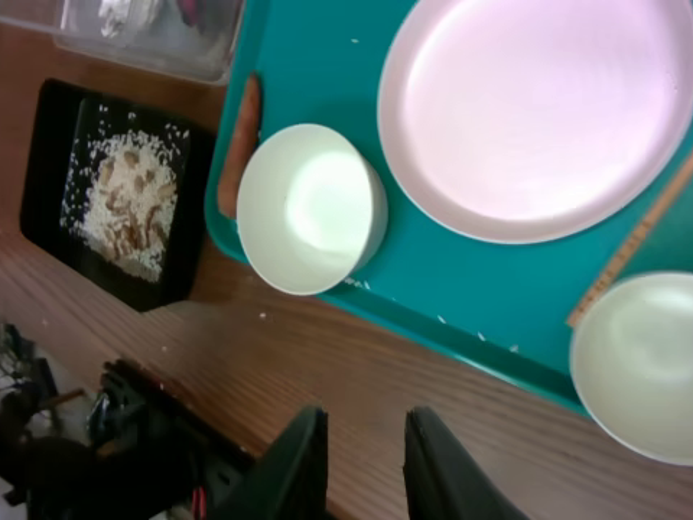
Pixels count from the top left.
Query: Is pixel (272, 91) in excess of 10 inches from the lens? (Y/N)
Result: Y.
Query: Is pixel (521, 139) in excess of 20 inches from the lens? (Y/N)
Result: N.
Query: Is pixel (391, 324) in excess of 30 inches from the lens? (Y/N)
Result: N.
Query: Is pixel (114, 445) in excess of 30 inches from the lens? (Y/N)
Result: N.
